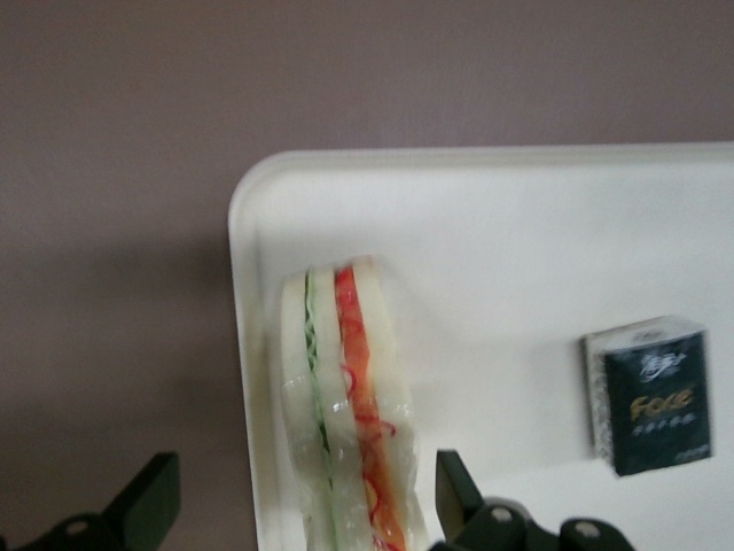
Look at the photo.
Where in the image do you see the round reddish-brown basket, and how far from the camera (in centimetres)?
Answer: not in the image
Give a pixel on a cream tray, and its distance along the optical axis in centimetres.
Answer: (516, 230), 24 cm
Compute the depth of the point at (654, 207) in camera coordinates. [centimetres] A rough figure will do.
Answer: 24
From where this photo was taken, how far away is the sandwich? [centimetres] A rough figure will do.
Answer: 17
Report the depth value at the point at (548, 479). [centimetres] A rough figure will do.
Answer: 26
